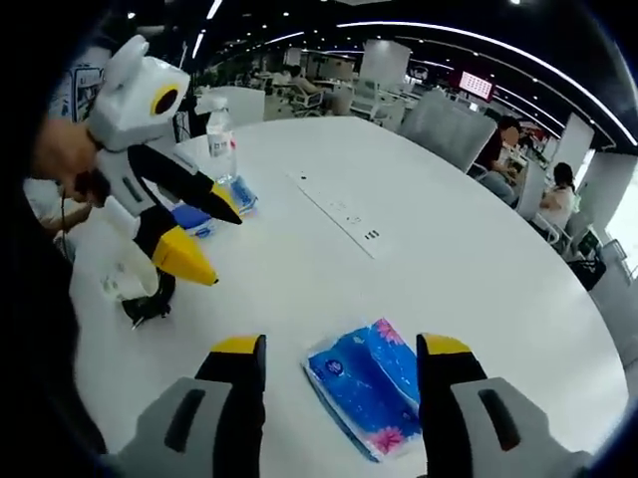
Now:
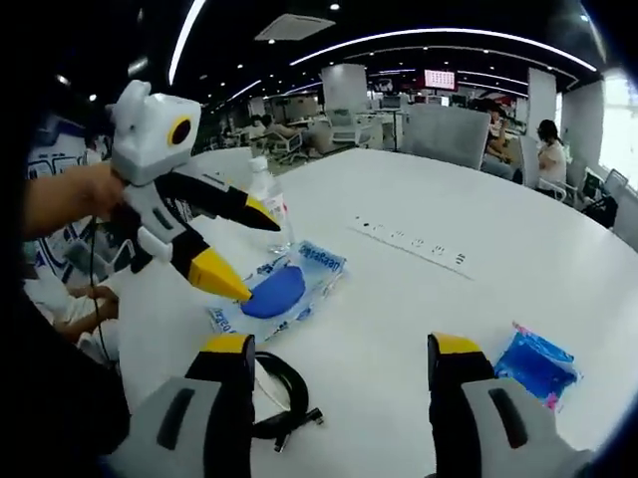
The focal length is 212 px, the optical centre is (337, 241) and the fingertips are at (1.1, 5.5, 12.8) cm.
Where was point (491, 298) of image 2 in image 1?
[381, 285]
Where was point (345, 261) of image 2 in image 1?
[256, 199]
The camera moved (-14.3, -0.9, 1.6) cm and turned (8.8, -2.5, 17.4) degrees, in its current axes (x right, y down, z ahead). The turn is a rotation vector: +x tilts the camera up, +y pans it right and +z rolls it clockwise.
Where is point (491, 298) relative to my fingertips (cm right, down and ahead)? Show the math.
Match in image 1: (381, 285)
Lens distortion: too large to triangulate
Depth ≈ 25.4 cm
Right of the camera ≈ 23.7 cm
Down from the camera ≈ 8.7 cm
From the fingertips = (right, down, depth) − fingertips = (23.7, 8.7, 25.4) − (1.1, 5.5, 12.8) = (22.6, 3.2, 12.6) cm
Between the fingers? no
